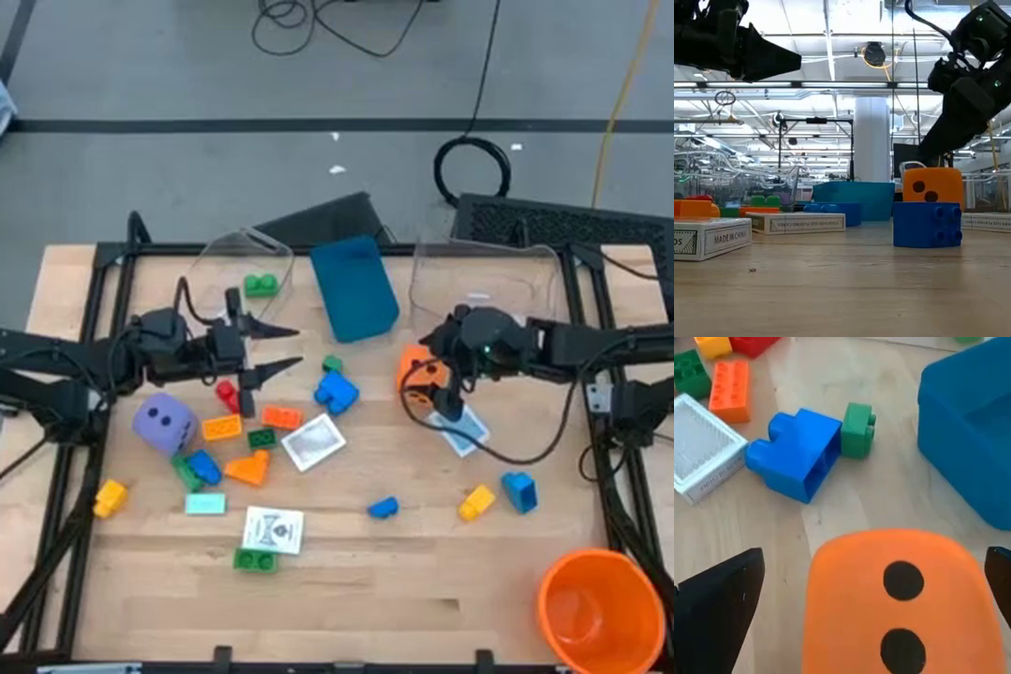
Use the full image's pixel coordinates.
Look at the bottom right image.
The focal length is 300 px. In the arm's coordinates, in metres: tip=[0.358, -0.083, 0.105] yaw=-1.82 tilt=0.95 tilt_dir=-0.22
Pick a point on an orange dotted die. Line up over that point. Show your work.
Orange dotted die: pixel (899, 604)
Spot straight below the gripper: (872, 579)
Error right in the image ~ 0.010 m
Error up in the image ~ -0.011 m
Image right, in the arm's axes = (cos(yaw), sin(yaw)) = (cos(-1.82), sin(-1.82)) = (-0.247, -0.969)
Image up, in the arm's axes = (-sin(yaw), cos(yaw)) = (0.969, -0.247)
Move = error right * image right + error up * image up = 0.010 * (-0.247, -0.969) + (-0.011) * (0.969, -0.247) = (-0.013, -0.007) m
Goal = tip + move = (0.358, -0.083) + (-0.013, -0.007) = (0.345, -0.090) m
Length of the move = sqrt((-0.013)**2 + (-0.007)**2) = 0.015 m
Already lined up (within 0.02 m)? 0.015 < 0.02, so yes
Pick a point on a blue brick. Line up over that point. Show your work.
Blue brick: pixel (793, 451)
Spot straight below the gripper: (872, 579)
Error right in the image ~ -0.051 m
Error up in the image ~ 0.111 m
Image right, in the arm's axes = (cos(yaw), sin(yaw)) = (cos(-1.82), sin(-1.82)) = (-0.247, -0.969)
Image up, in the arm's axes = (-sin(yaw), cos(yaw)) = (0.969, -0.247)
Move = error right * image right + error up * image up = -0.051 * (-0.247, -0.969) + 0.111 * (0.969, -0.247) = (0.120, 0.022) m
Goal = tip + move = (0.358, -0.083) + (0.120, 0.022) = (0.478, -0.061) m
Length of the move = sqrt(0.120**2 + 0.022**2) = 0.122 m
Already lined up (within 0.02 m)? 0.122 >= 0.02, so no
